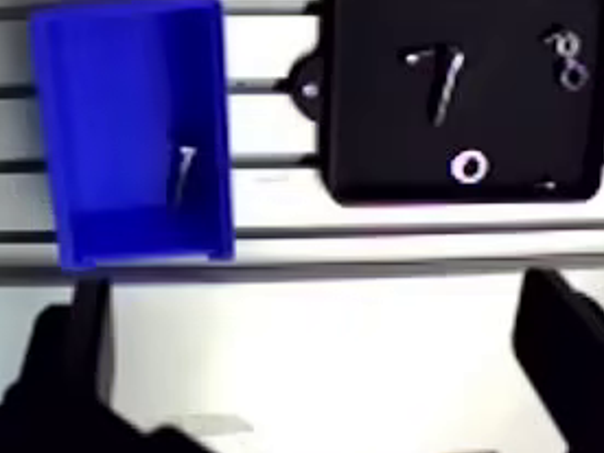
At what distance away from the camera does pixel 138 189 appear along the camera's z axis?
53.5 centimetres

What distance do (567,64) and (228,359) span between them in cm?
30.9

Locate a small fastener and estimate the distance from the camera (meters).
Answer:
(180,171), 0.527 meters

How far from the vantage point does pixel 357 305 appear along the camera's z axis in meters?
0.584

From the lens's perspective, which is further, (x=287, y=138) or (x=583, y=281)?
(x=583, y=281)

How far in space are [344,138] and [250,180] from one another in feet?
0.220

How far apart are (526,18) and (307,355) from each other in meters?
0.276

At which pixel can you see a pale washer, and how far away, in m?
(467, 167), 0.564 m

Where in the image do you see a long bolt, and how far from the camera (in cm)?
(445, 84), 53.2 cm

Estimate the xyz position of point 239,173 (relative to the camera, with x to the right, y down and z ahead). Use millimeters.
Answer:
(-41, -34, 546)

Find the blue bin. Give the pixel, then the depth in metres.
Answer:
[121,84], 0.509 metres

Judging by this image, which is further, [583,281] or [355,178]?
[583,281]

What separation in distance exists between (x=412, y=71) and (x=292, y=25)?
0.083 m

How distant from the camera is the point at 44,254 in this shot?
54.6cm

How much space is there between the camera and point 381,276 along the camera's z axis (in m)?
0.581

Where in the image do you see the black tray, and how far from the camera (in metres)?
(386, 149), 0.550 metres

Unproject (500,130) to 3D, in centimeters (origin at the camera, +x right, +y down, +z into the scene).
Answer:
(13.5, -6.4, 55.8)

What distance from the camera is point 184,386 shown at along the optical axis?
1.921ft

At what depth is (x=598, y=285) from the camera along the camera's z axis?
613 millimetres

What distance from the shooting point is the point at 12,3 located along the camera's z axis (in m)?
0.480

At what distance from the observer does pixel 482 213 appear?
0.584m

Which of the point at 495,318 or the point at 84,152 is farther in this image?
the point at 495,318
